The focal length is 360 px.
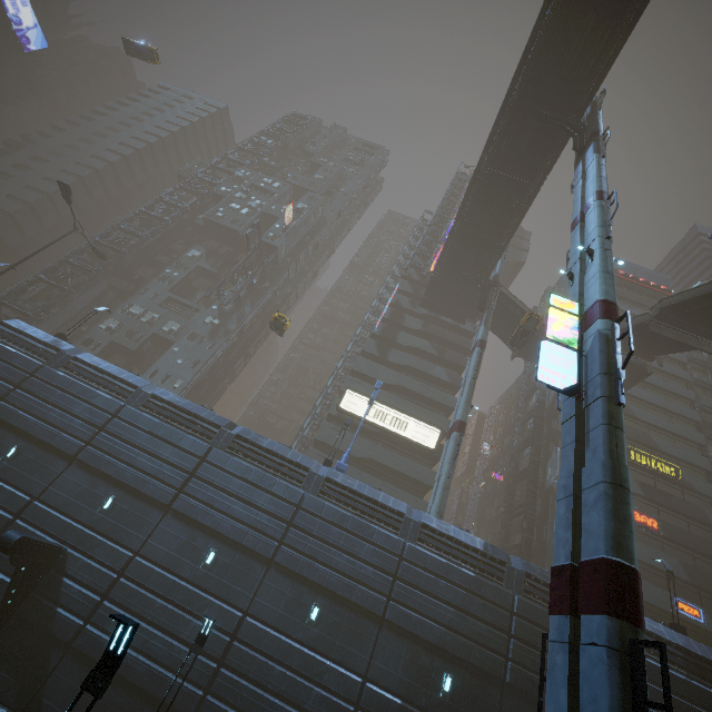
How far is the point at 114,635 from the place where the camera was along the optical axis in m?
6.01

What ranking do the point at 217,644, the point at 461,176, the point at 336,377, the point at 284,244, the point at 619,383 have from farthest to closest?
the point at 461,176 → the point at 284,244 → the point at 336,377 → the point at 217,644 → the point at 619,383

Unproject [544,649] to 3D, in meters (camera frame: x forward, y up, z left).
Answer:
(8.86, -7.30, -4.69)

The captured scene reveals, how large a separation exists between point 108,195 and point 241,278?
3576cm

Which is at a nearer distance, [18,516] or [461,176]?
[18,516]

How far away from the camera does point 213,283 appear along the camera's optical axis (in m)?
49.4

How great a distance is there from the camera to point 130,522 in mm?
17875

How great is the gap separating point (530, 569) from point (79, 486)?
24.6 m

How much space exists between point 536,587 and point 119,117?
9499 centimetres

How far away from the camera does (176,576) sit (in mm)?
17016

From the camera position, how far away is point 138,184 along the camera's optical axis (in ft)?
218

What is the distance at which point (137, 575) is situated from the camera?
16.5 metres

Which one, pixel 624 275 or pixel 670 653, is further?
pixel 624 275

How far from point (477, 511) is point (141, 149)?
8153 centimetres

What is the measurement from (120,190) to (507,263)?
70.9 meters

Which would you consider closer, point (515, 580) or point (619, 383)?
point (619, 383)

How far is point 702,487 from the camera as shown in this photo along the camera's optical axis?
34.5 m

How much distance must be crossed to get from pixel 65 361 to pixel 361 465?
24.6 metres

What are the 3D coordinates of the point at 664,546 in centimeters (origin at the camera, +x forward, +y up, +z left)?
(3095, -1659, -2684)

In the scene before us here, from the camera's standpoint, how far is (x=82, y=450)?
763 inches

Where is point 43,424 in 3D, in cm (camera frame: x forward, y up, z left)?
(1984, -381, 1739)

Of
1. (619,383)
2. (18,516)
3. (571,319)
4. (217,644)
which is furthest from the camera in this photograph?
(18,516)

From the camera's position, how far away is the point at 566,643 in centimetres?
772
